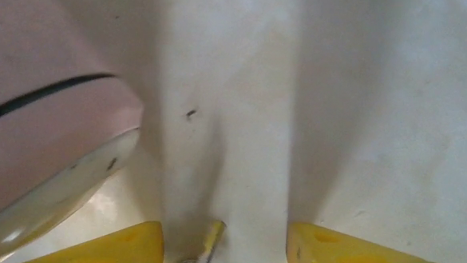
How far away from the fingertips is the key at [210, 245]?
0.6 centimetres
